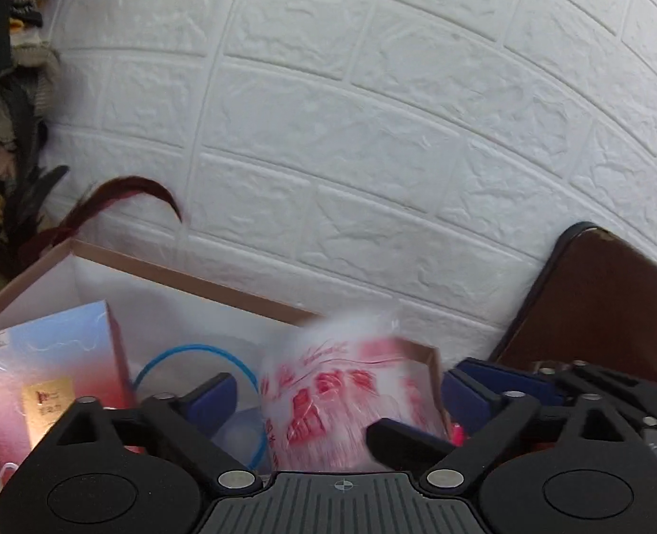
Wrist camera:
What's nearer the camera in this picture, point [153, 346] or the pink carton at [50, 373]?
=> The pink carton at [50, 373] is nearer.
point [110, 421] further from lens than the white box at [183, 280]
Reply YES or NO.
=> NO
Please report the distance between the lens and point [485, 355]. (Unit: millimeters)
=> Roughly 332 mm.
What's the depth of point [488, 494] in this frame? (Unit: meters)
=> Somewhere near 0.050 m.
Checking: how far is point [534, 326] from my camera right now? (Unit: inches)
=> Maybe 11.5 in.
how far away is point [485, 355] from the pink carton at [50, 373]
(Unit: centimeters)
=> roughly 37.2 cm
